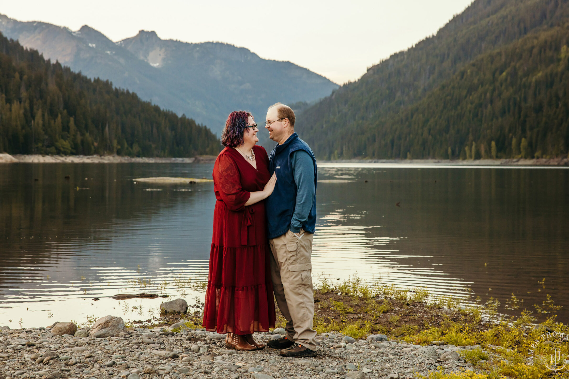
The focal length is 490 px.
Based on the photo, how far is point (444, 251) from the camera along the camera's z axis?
60.6ft

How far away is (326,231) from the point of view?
23.3m

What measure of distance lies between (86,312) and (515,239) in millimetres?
18181

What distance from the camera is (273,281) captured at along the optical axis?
22.6 ft

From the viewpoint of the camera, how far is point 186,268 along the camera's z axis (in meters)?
14.9

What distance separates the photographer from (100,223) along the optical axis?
25.1m

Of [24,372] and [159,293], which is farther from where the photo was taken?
[159,293]

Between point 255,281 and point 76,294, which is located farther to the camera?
point 76,294

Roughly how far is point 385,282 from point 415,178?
65.8 metres

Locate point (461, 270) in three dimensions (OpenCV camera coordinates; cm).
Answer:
(548, 250, 1506)

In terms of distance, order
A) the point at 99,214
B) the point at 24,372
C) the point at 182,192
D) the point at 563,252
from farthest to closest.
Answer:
the point at 182,192
the point at 99,214
the point at 563,252
the point at 24,372

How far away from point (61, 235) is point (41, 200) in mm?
16293

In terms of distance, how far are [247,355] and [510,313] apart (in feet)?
22.1

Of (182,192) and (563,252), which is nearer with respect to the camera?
(563,252)

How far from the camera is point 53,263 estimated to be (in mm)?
15283

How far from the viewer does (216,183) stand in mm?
6539

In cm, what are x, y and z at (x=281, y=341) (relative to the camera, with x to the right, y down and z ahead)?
(-4, 220, 701)

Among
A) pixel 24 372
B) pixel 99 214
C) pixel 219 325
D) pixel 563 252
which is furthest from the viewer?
pixel 99 214

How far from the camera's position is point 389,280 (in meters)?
13.6

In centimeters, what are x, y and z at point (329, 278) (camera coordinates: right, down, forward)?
(127, 251, 1374)

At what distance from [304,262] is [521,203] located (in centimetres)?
3546

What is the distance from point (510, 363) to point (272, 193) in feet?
12.1

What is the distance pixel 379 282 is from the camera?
516 inches
